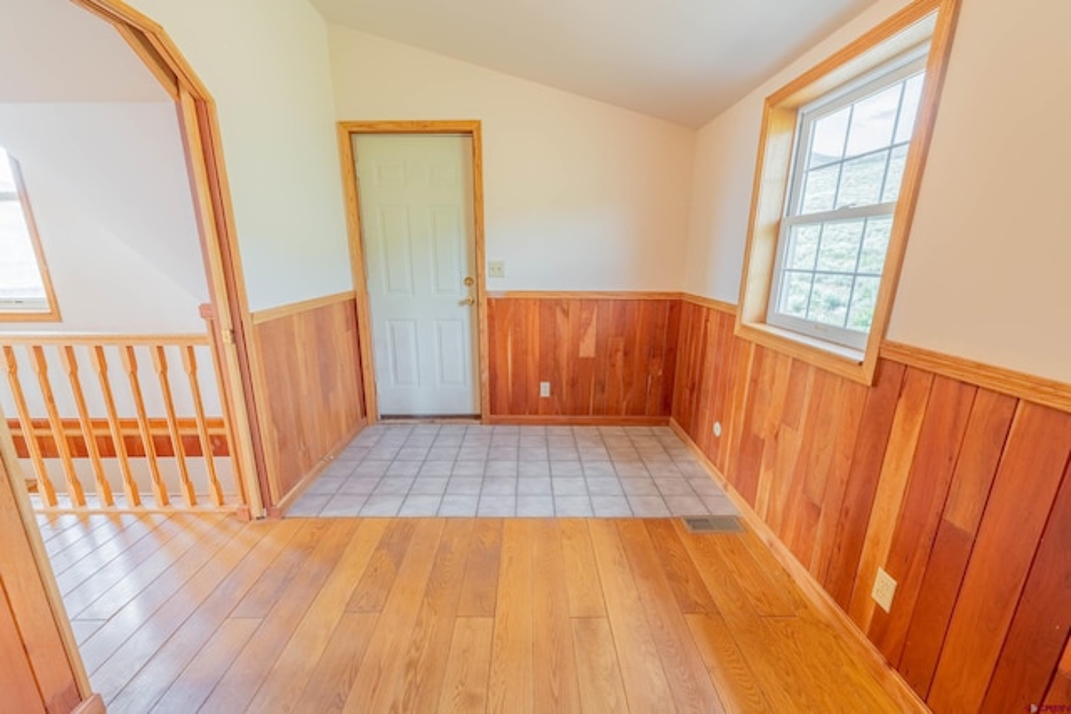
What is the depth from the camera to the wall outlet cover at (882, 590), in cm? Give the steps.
Edge pixels: (880, 567), (889, 612)
Real span parallel to the image plane: about 14.0 cm
Span in pixels = sqrt((889 - 880)^2 + (612 - 567)^2) = 46 px
Focal length: about 430 px
Distance from the camera = focal length * real span / span in pixels = 430 * 14.0 / 46 = 130.9 cm
